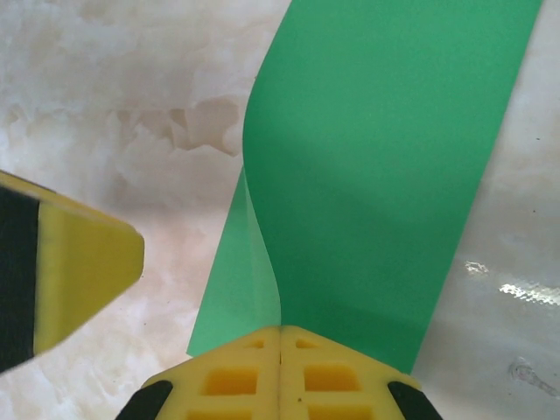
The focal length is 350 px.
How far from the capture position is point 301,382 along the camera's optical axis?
6.3 centimetres

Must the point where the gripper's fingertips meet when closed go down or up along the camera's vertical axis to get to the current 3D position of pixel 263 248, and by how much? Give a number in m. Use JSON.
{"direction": "up", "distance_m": 0.020}

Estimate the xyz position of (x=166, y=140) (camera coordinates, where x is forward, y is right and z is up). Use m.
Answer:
(0.173, -0.057, 0.037)

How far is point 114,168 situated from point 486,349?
0.614 feet

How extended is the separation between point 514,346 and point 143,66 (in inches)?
8.18

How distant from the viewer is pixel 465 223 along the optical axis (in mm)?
122

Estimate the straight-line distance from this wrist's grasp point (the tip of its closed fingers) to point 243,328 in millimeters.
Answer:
59

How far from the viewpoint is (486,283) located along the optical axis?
11.8 cm

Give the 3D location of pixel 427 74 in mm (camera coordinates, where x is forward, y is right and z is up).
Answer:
(131, 57, 53)

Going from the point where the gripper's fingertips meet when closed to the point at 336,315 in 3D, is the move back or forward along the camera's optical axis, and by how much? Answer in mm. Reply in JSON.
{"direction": "forward", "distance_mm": 42}

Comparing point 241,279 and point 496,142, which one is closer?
point 496,142

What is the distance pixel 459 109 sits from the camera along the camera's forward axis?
0.126 m

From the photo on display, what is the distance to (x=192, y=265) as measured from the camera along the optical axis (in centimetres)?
16.1

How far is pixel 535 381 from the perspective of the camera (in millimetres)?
111

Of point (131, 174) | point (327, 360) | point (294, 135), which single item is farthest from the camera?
point (131, 174)

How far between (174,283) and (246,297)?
3.8 cm

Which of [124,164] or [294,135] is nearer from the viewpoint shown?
[294,135]

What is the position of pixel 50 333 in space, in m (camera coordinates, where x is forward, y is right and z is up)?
(0.072, -0.049, -0.026)

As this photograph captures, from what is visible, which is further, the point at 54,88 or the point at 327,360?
the point at 54,88

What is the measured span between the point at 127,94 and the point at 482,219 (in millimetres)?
181

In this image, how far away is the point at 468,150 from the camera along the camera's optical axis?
12.4 cm

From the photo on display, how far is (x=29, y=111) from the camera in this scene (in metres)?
0.214

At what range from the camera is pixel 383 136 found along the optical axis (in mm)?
135

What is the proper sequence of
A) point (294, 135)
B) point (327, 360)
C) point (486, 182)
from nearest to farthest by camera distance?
point (327, 360), point (486, 182), point (294, 135)

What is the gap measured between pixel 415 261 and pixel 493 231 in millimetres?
28

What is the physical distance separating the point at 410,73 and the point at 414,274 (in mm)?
77

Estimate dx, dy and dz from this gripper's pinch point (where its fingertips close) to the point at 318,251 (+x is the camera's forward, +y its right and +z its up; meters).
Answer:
(0.047, 0.015, 0.020)
